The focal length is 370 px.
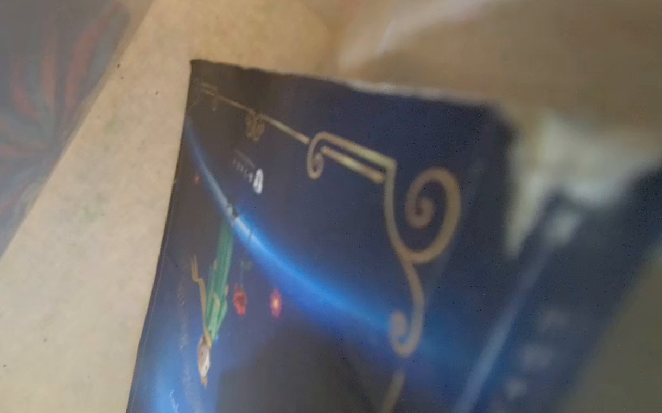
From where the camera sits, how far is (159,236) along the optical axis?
141 mm

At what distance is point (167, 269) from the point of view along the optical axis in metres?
0.14

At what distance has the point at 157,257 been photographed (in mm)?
142

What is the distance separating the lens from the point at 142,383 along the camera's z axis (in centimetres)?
14.2

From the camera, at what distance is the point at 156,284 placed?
0.14m
